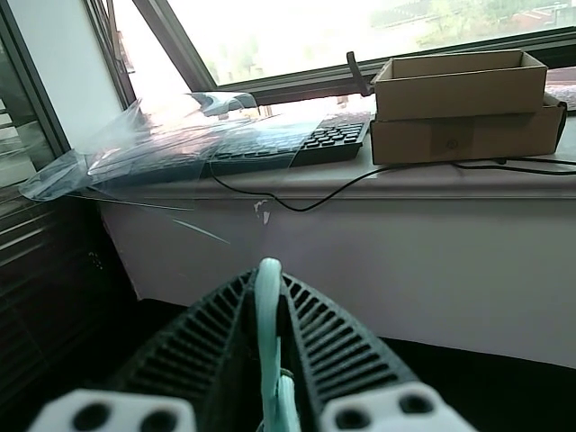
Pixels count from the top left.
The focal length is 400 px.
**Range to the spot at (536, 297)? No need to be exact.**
around 53 centimeters

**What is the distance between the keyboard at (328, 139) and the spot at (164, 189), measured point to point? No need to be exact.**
around 29 centimeters

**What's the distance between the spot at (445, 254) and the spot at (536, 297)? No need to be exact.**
around 12 centimeters

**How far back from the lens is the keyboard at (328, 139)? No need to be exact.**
around 63 centimeters

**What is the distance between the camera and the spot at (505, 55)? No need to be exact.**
around 60 centimeters

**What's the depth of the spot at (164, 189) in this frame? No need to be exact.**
around 69 centimeters

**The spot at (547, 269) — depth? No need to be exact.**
around 51 centimeters

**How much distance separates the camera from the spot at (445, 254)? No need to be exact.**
around 55 centimeters

